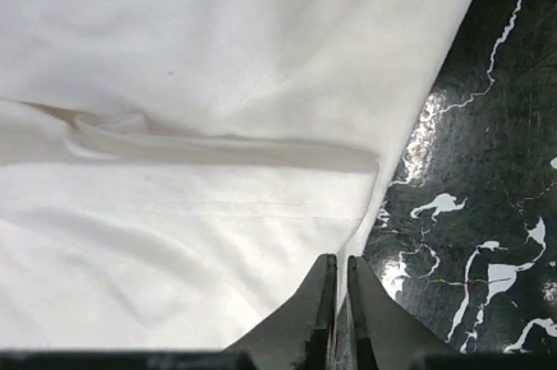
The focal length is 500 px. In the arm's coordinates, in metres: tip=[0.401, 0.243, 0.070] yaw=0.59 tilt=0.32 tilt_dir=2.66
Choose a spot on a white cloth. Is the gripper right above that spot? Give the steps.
White cloth: pixel (183, 78)
Going straight down, the gripper lands at: (359, 192)
Offset right in the image ≈ -0.063 m
Offset up in the image ≈ 0.039 m
Image right, in the arm's axes = (cos(yaw), sin(yaw)) = (cos(0.59), sin(0.59)) = (0.831, 0.556)
Image up, in the arm's axes = (-sin(yaw), cos(yaw)) = (-0.556, 0.831)
Move = offset right × image right + offset up × image up = -0.063 × (0.831, 0.556) + 0.039 × (-0.556, 0.831) = (-0.074, -0.003) m
New position = tip + move = (0.401, 0.243) + (-0.074, -0.003) = (0.327, 0.240) m
Distance to move = √((-0.074)² + (-0.003)²) = 0.074 m
Lined up (within 0.02 m)? 0.074 ≥ 0.02, so no
